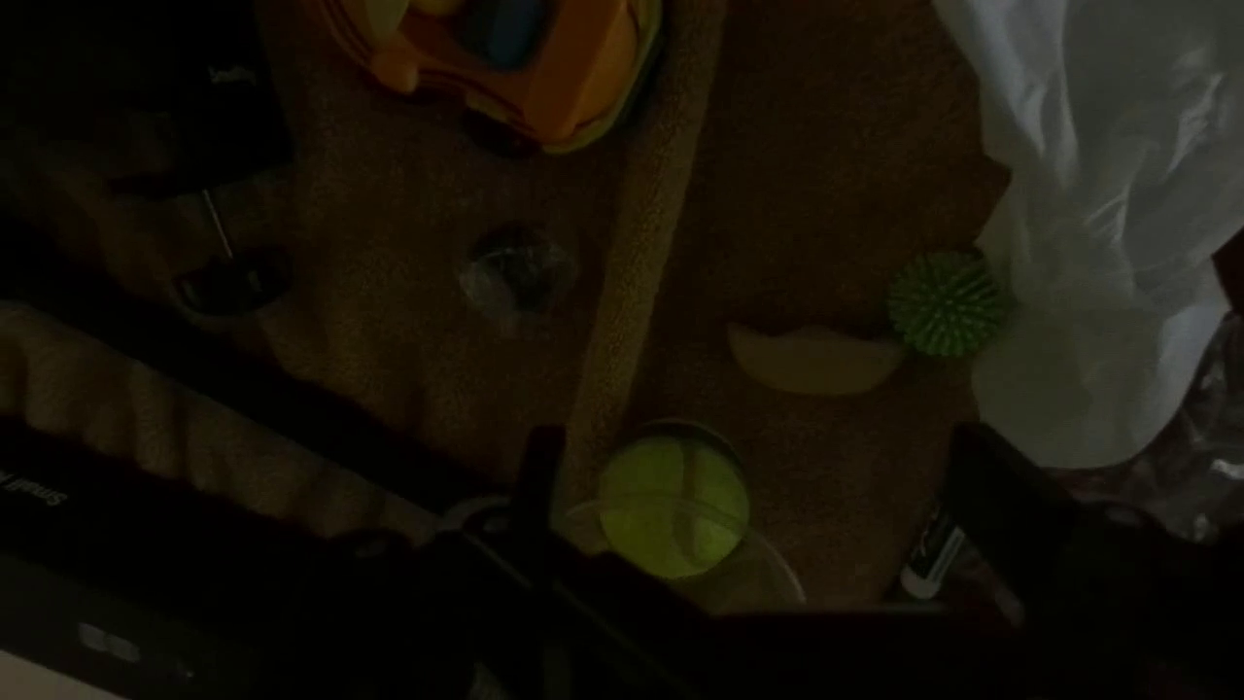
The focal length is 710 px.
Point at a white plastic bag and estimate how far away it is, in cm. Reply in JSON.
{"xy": [1112, 74], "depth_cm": 20.1}
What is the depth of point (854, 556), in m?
0.327
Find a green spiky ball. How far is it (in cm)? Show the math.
Position in the image: (948, 309)
Edges: (946, 252), (946, 356)
Span in pixels = 356 - 252 = 104 px
True span ≈ 3.7 cm
Depth = focal length · true span / span in pixels = 710 · 3.7 / 104 = 25.3 cm
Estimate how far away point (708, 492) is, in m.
0.266
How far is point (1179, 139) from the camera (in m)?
0.204
